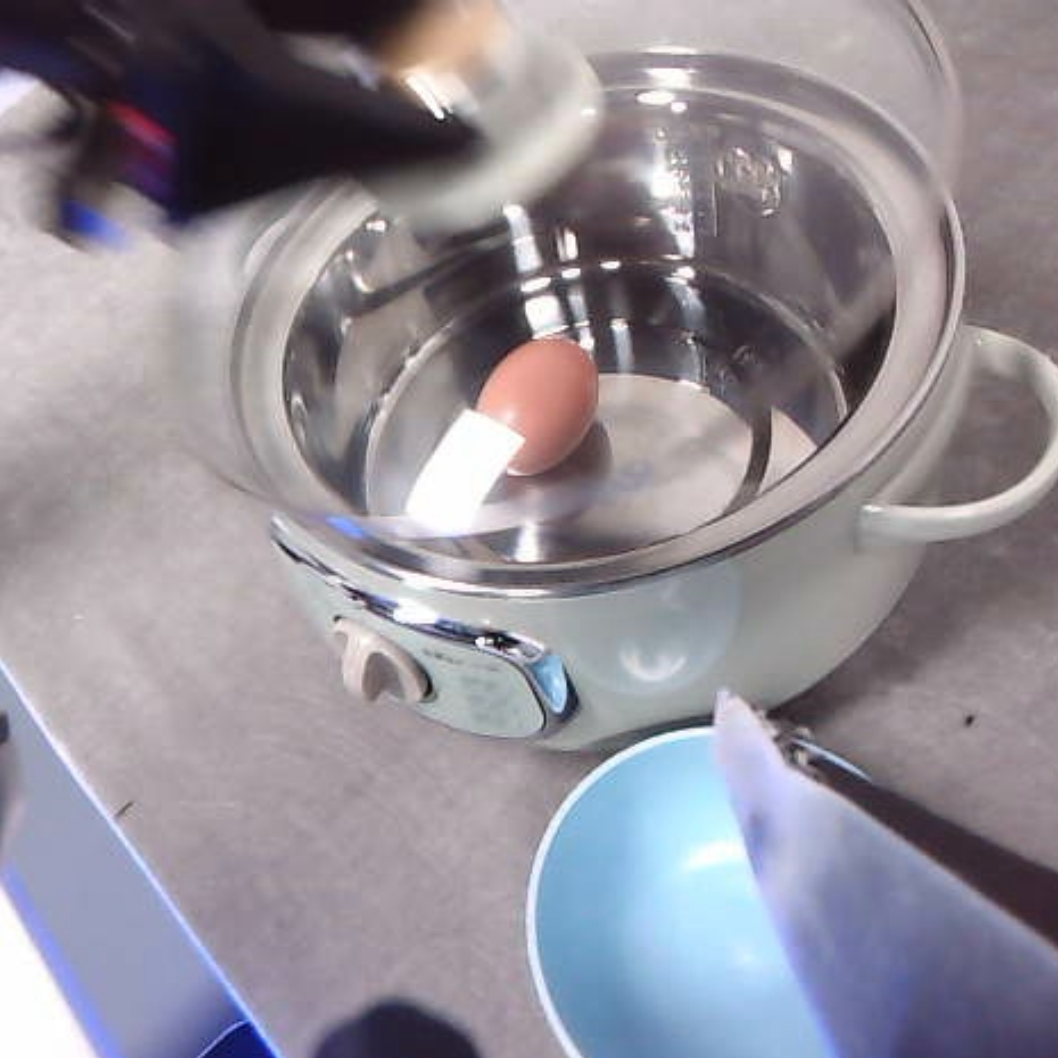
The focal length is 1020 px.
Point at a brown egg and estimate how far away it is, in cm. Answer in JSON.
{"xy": [540, 392], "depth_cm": 38.1}
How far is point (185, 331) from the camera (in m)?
0.604
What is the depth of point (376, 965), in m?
0.380
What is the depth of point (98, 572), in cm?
52.4
